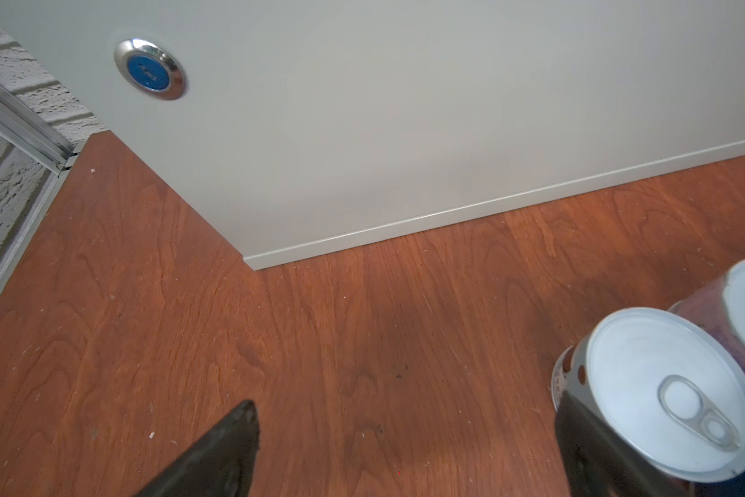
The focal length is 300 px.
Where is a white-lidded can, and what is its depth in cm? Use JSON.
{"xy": [653, 375], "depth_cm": 15.6}
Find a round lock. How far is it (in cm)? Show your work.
Pixel: (149, 67)
Opposite edges: (137, 87), (163, 50)
Size in pixels = √((163 - 137)² + (87 - 50)²) = 45 px
Physical size ≈ 2.3 cm
Depth = focal length · physical size / size in pixels = 300 · 2.3 / 45 = 15.3 cm
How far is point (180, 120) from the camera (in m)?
0.167
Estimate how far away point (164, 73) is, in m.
0.146
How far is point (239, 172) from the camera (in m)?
0.201
